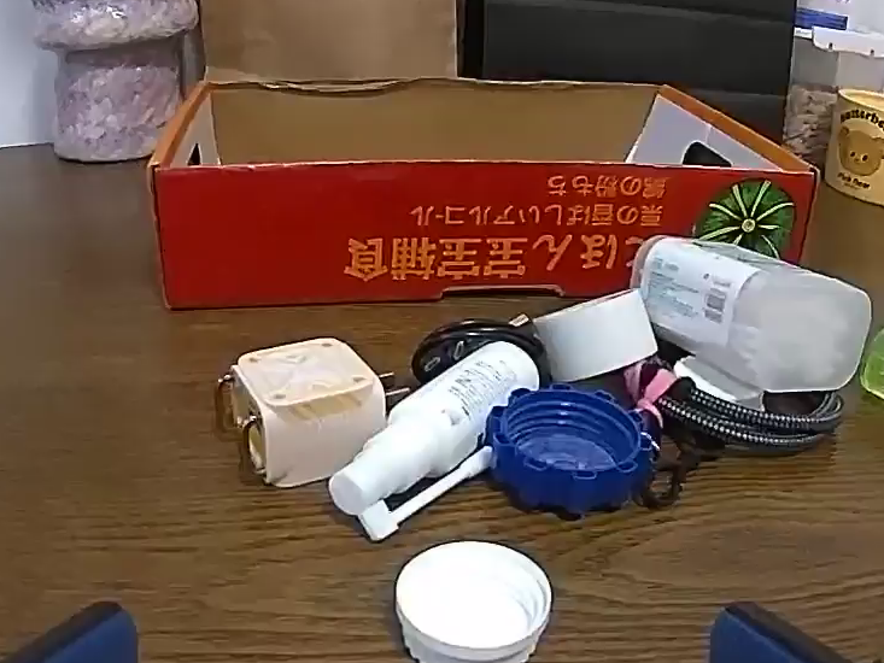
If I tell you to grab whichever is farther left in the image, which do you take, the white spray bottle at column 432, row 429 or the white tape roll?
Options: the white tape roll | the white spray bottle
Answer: the white spray bottle
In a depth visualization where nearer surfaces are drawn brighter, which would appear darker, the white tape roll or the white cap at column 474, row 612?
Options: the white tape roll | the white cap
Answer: the white tape roll
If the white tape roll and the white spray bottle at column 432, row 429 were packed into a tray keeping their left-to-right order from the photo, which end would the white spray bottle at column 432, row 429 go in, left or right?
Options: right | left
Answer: left
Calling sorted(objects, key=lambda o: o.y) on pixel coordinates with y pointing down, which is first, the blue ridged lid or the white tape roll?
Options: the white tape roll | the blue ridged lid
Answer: the white tape roll
